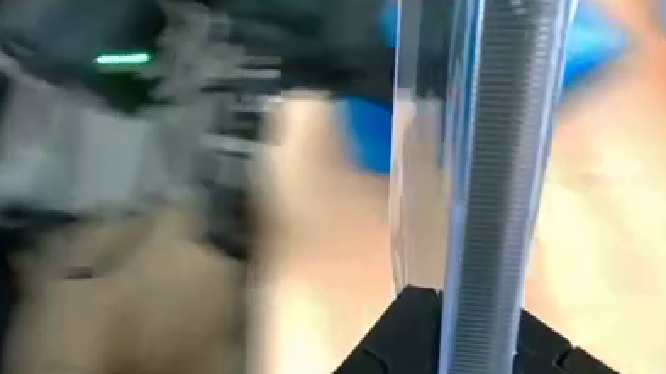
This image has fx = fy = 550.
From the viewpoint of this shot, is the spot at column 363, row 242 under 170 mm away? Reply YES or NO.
NO.

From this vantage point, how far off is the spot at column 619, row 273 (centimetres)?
28.3 cm.

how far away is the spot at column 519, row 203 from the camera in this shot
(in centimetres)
5.9 cm.

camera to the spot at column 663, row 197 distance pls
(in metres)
0.291 m.

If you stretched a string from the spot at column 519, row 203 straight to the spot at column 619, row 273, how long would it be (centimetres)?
26.6 cm.

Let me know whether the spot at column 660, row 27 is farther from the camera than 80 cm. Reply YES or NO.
NO.

